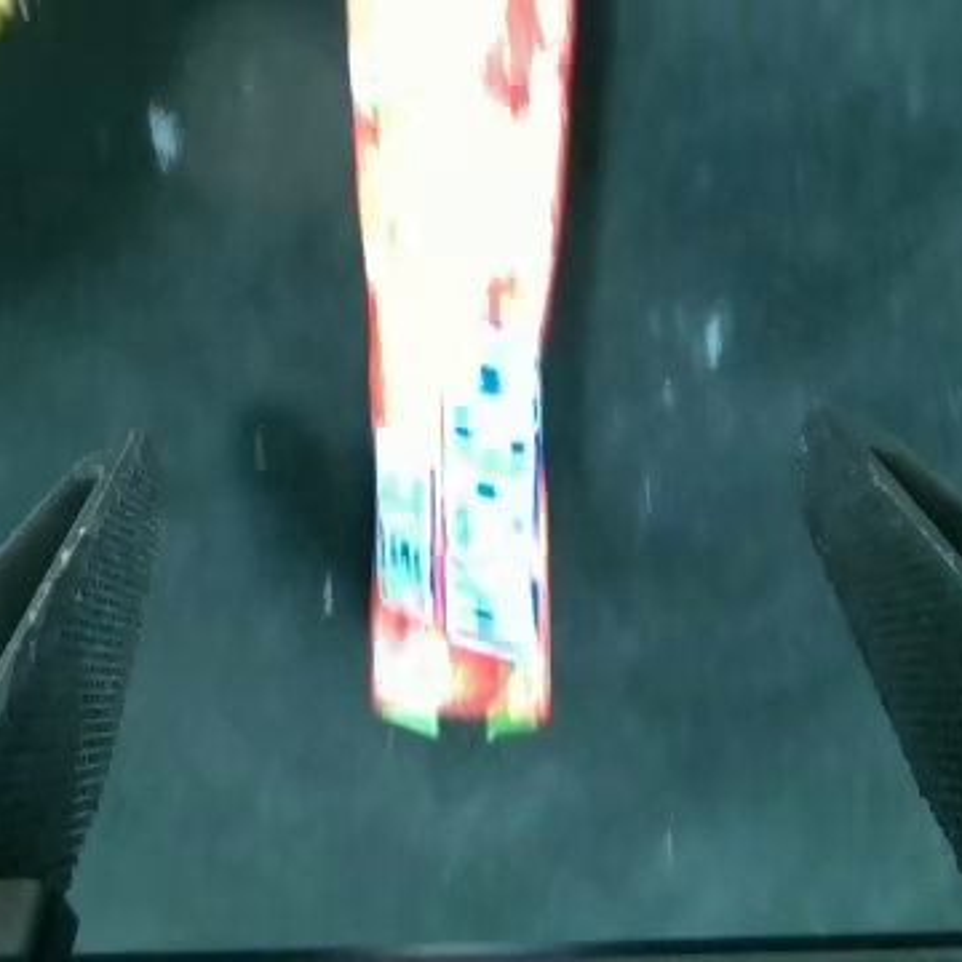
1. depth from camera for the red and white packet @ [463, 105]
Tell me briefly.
About 0.109 m from the camera.
